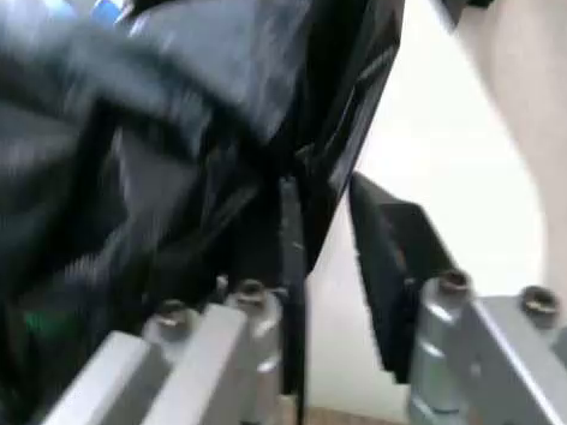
Point (x=466, y=247) appears at a camera distance of 47 cm.
From the lens, point (x=446, y=57) is about 40 cm away.
As the crow flies, point (x=446, y=57) to point (x=427, y=186) is 11 cm.
Along the camera's viewing axis, point (x=427, y=186) is 46 cm out.
The actual distance between point (x=446, y=60) and point (x=466, y=247) is close to 17 cm.
Point (x=446, y=60) sits 41 cm from the camera.
